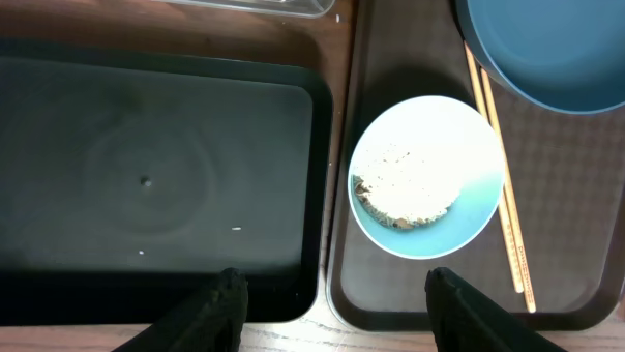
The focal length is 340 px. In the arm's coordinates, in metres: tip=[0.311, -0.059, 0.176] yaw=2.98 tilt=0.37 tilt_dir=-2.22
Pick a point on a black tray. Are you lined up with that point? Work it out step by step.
Black tray: at (155, 175)
Going straight down, the gripper lands at: (292, 177)
Gap right in the image: about -0.105 m
Gap up in the image: about 0.003 m
Image right, in the arm's axes = (cos(yaw), sin(yaw)) = (cos(2.98), sin(2.98)) = (-0.987, 0.161)
Image up, in the arm's axes = (-sin(yaw), cos(yaw)) = (-0.161, -0.987)
Move = gap right * image right + gap up * image up = -0.105 * (-0.987, 0.161) + 0.003 * (-0.161, -0.987) = (0.103, -0.020) m
New position = tip + move = (0.311, -0.059) + (0.103, -0.020) = (0.414, -0.079) m
Distance to move = sqrt(0.103^2 + (-0.020)^2) = 0.105 m
Lined up (within 0.02 m)? 0.105 >= 0.02, so no
